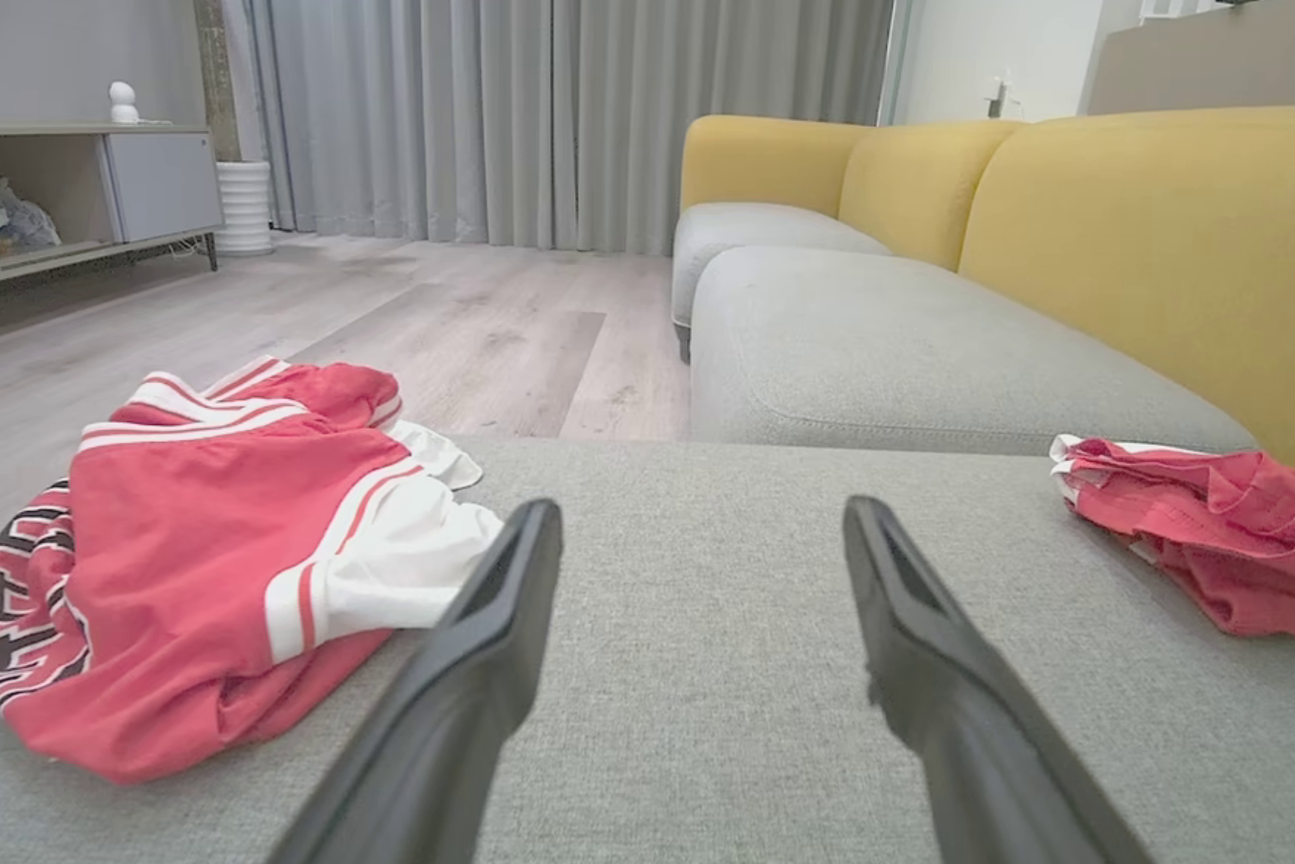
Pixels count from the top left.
Input: Is the garment seen at column 249, row 536 closest to the left or right edge of the photo?
Output: left
Input: If the camera pans right, does the garment seen at column 249, row 536 leave the frame earlier or later than whatever is at the centre right now?
Output: earlier
